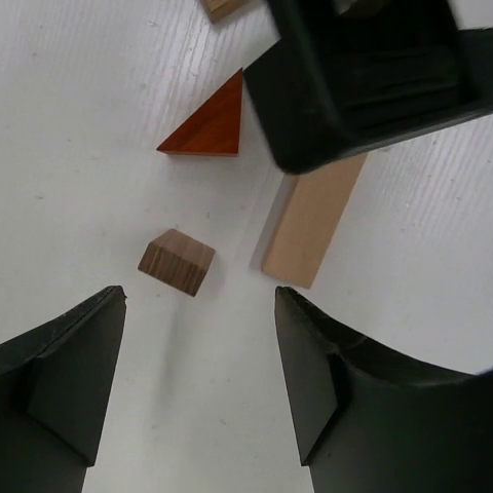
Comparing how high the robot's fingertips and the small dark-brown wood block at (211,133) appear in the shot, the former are lower.
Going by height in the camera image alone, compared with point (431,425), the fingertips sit higher.
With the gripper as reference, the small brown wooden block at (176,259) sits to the left.
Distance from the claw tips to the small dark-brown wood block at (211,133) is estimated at 91 mm.
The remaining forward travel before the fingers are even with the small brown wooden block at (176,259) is 30 mm.
